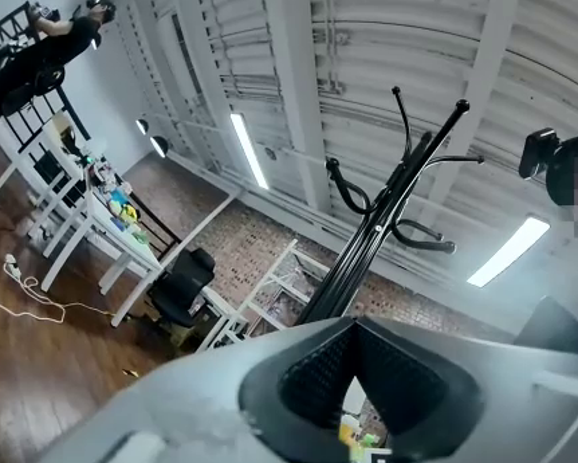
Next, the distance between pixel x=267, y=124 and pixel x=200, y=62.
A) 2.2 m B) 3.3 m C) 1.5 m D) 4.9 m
C
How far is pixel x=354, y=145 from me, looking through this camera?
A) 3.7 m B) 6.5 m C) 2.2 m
C
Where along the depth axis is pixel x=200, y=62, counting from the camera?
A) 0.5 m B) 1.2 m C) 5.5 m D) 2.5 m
D
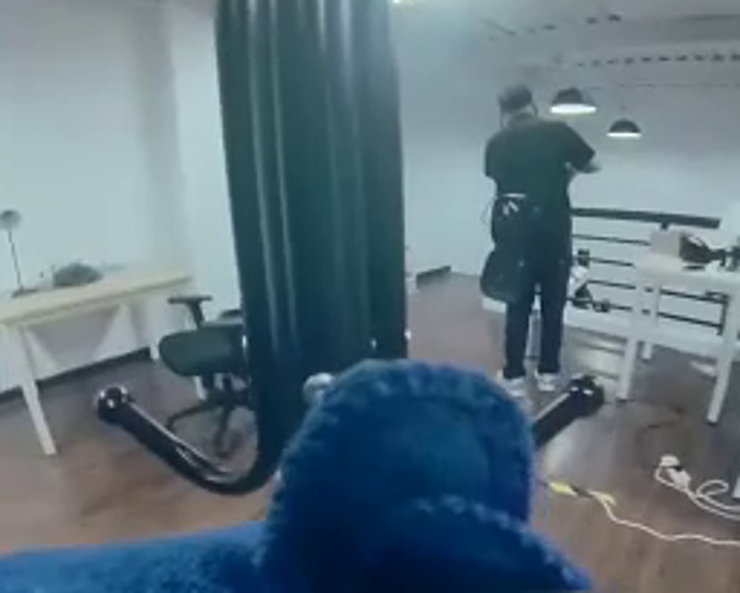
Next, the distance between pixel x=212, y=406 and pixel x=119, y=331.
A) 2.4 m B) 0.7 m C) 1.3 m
C
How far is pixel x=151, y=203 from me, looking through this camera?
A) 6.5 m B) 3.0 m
B
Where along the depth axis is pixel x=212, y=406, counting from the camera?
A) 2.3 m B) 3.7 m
A
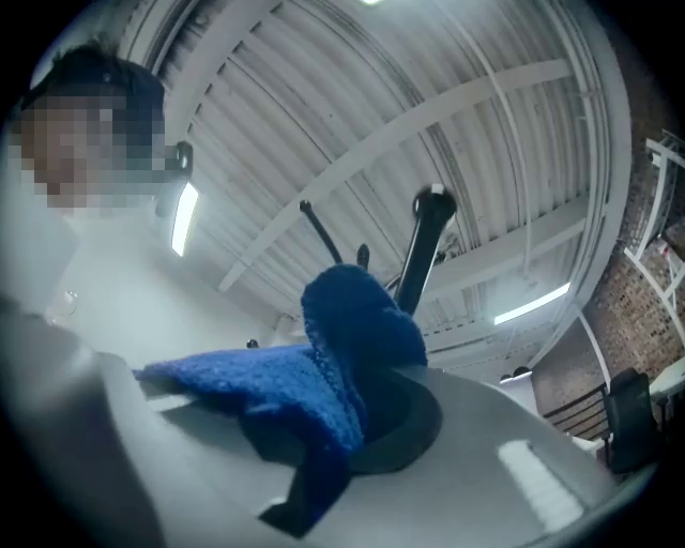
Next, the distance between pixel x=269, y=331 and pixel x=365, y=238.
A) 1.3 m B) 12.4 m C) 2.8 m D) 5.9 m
C
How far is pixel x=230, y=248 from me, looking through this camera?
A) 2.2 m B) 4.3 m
A
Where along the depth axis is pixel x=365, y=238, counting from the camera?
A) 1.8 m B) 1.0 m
A
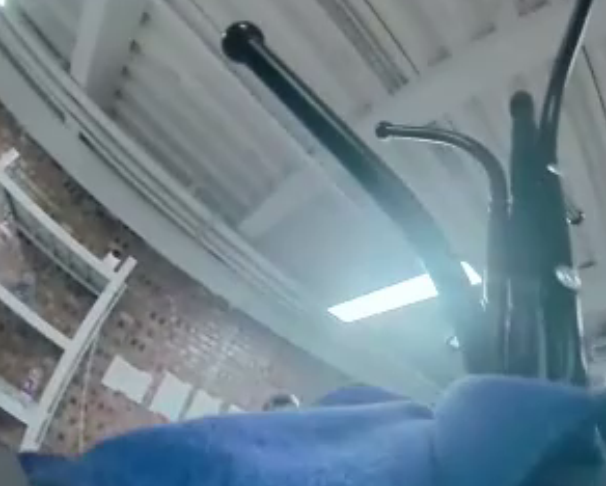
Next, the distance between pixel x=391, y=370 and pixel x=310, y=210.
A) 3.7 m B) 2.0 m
B
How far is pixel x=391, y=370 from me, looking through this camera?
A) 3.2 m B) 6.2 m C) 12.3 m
A
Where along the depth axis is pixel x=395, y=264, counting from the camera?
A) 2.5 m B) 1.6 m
A
